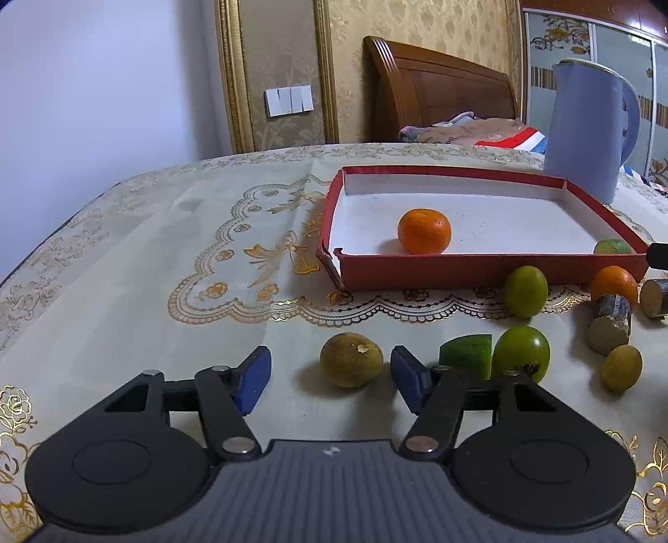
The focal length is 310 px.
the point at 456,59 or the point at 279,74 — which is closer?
the point at 279,74

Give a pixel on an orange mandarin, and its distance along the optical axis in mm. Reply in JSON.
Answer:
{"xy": [425, 231], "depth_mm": 231}

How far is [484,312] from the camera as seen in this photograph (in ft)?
0.63

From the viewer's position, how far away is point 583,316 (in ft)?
0.57

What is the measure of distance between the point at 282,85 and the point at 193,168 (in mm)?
466

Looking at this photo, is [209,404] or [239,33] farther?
[239,33]

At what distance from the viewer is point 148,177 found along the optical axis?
1.901 ft

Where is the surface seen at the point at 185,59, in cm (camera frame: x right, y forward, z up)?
(-42.2, 67.1, 63.3)

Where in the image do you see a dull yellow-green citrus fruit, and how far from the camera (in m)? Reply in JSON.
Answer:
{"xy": [352, 359], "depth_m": 0.144}

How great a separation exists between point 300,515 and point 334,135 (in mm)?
1148

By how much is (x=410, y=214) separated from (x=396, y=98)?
1072mm

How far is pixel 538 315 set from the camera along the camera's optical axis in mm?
183

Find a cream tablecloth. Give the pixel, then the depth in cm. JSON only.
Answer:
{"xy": [125, 259], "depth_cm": 28.1}

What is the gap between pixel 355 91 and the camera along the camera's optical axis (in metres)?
1.08

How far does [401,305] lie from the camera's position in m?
0.20

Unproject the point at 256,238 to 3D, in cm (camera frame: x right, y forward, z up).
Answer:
(-7.2, 29.6, 3.8)

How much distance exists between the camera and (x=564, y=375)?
139 millimetres

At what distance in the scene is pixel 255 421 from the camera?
0.14m

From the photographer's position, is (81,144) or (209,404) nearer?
(209,404)

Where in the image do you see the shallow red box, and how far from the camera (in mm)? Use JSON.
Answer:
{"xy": [480, 270], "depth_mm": 194}

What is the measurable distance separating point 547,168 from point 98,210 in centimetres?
80.7
